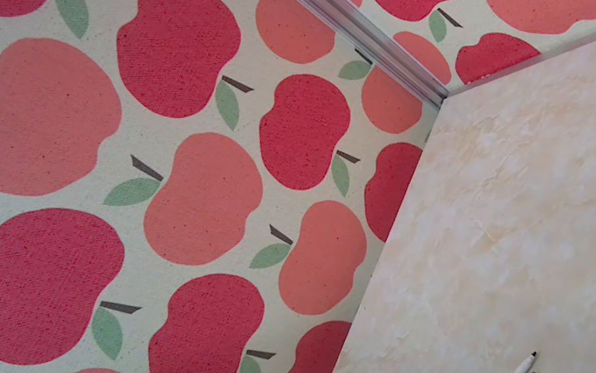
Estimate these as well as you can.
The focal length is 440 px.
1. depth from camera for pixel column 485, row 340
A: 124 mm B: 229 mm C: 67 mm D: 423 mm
D: 423 mm
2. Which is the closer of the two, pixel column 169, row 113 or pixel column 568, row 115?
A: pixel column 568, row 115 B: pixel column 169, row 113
A: pixel column 568, row 115
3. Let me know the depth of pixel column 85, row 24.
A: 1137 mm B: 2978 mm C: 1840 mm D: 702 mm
D: 702 mm
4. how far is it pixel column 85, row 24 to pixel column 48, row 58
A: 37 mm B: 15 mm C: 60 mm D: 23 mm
C: 60 mm
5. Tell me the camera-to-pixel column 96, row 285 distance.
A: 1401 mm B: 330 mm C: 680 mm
C: 680 mm
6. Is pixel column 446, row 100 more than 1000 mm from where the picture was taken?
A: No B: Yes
A: No
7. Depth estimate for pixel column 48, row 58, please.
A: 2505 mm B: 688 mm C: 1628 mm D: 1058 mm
B: 688 mm
